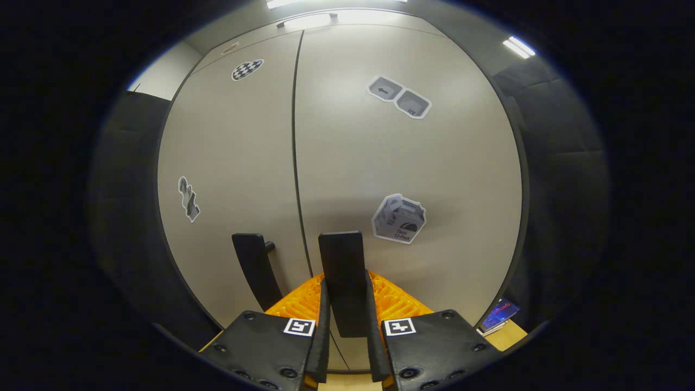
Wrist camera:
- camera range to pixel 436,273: 14.8 cm
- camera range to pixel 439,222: 14.4 cm
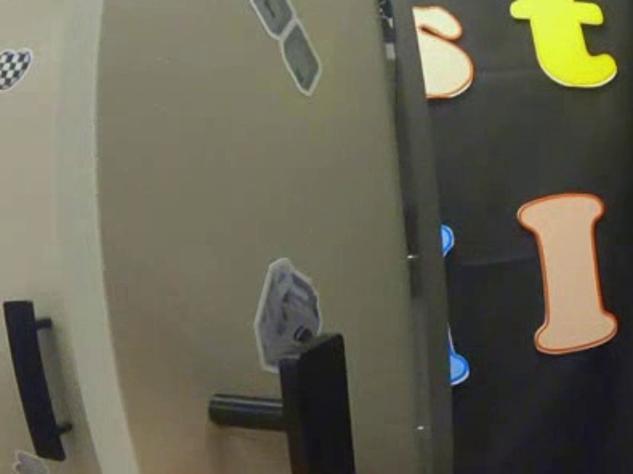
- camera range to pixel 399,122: 32.3 cm
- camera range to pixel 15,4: 39.4 cm
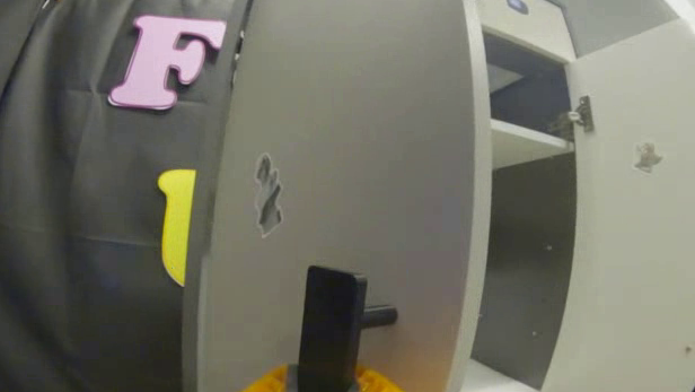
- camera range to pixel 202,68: 87.6 cm
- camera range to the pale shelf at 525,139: 46.8 cm
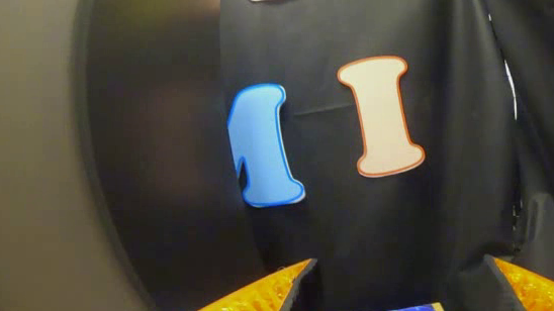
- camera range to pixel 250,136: 73.4 cm
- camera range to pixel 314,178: 76.9 cm
